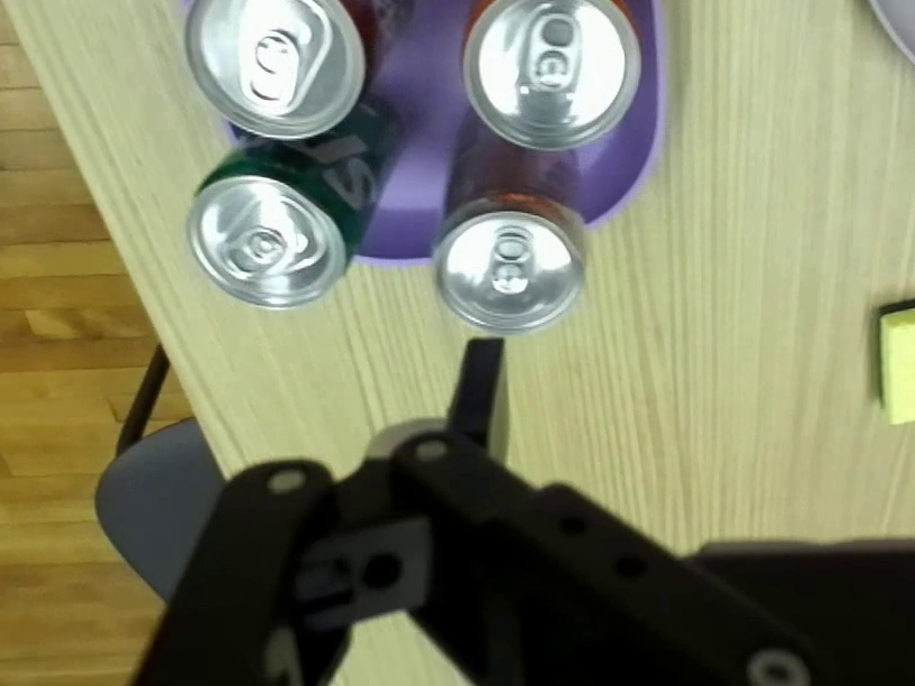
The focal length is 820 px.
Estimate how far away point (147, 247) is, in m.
0.40
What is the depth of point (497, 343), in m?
0.15
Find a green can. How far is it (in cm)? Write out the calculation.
Pixel: (284, 205)
Opposite edges: (228, 158), (367, 227)
Span in pixels = √((367 - 228)² + (227 - 158)²) = 155 px
Real span ≈ 5.2 cm
Distance = focal length × real span / span in pixels = 820 × 5.2 / 155 = 27.5 cm
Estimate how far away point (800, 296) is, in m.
0.43
